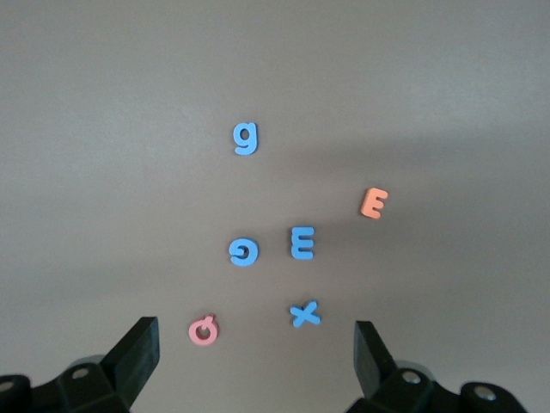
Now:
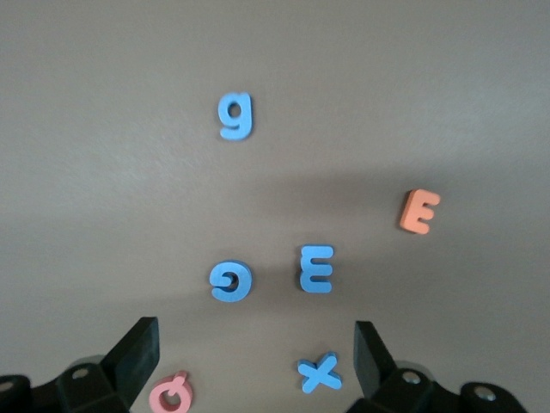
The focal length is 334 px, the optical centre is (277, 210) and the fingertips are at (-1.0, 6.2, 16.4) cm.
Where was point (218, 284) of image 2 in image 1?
[234, 253]
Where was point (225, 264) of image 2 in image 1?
[239, 240]
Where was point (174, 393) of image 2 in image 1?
[205, 327]
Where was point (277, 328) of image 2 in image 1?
[275, 283]
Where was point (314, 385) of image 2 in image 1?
[301, 321]
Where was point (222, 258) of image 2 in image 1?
[237, 236]
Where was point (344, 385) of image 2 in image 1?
[322, 322]
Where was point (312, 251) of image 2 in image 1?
[299, 230]
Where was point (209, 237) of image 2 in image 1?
[228, 221]
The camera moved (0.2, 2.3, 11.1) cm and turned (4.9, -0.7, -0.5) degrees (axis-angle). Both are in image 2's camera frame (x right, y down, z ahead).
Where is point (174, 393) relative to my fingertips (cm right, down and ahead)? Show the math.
Same point in image 1: (205, 327)
Lens distortion: small
Without the rotation = (205, 327) rotated by (-4.9, 0.7, 0.5) degrees = (206, 359)
Disparity in y = 359 − 393 = -34 px
Pixels from centre = 359 − 210 = 149 px
Depth = (focal length × move down − pixels from centre × move ahead) / disparity = (334 × 2.3 − 149 × 11.1) / (-34) = (768.2 − 1653.9) / (-34) = -885.7 / (-34) = 26.1 cm
Right of the camera ≈ -8.2 cm
Down from the camera ≈ 14.5 cm
From the fingertips = (right, down, depth) − fingertips = (-8.2, 14.5, 26.1) − (-1.0, 6.2, 16.4) = (-7.2, 8.3, 9.7) cm
Is that point where the fingertips would close? no
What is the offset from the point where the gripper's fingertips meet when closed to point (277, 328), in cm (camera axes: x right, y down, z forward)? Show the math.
Same point in image 1: (275, 283)
Lens distortion: small
Without the rotation = (275, 283) rotated by (-4.9, 0.7, 0.5) degrees = (278, 314)
Disparity in y = 314 − 328 = -14 px
Pixels from centre = 314 − 210 = 104 px
Depth = (focal length × move down − pixels from centre × move ahead) / disparity = (334 × 2.3 − 104 × 11.1) / (-14) = (768.2 − 1154.4) / (-14) = -386.2 / (-14) = 27.6 cm
Right of the camera = (x − centre x) × depth / focal length = (277 − 277) × 27.6 / 334 = 0.0 cm
Down from the camera = (y − centre y) × depth / focal length = (328 − 210) × 27.6 / 334 = 9.8 cm
From the fingertips = (right, down, depth) − fingertips = (0.0, 9.8, 27.6) − (-1.0, 6.2, 16.4) = (1.0, 3.6, 11.2) cm
Is that point where the fingertips would close? no
